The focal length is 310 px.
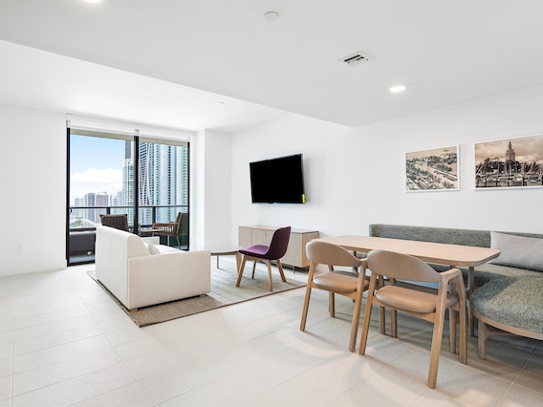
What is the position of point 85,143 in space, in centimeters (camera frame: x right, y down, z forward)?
(-361, -116, 600)

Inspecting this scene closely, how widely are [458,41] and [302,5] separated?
1289 mm

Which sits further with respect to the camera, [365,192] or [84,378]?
[365,192]

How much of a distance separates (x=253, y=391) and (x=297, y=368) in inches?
15.8

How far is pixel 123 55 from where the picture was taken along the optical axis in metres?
2.57

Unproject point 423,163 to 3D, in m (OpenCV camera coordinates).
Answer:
(2.02, -0.53, 4.12)

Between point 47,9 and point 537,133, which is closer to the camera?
point 47,9

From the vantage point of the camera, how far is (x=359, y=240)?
3387mm

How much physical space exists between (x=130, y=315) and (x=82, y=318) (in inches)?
18.3

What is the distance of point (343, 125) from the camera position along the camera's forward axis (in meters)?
4.95

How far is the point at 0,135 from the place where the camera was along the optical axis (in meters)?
4.95

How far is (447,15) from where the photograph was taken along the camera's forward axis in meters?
2.03

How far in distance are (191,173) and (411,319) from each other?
560cm

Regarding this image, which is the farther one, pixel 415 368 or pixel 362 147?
pixel 362 147

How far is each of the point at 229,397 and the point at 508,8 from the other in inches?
117

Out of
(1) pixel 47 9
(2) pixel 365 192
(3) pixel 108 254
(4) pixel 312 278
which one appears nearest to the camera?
(1) pixel 47 9

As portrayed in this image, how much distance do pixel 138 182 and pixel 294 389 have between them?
5.72 metres

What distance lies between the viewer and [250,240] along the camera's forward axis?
599 cm

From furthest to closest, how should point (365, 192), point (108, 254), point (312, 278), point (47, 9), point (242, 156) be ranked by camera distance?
point (242, 156), point (365, 192), point (108, 254), point (312, 278), point (47, 9)

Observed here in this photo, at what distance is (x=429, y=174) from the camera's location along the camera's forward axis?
13.3ft

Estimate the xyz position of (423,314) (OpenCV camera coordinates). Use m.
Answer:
(1.08, 0.79, 2.21)

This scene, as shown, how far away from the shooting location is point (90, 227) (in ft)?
20.3

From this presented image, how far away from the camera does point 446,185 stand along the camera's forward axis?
3.93 metres
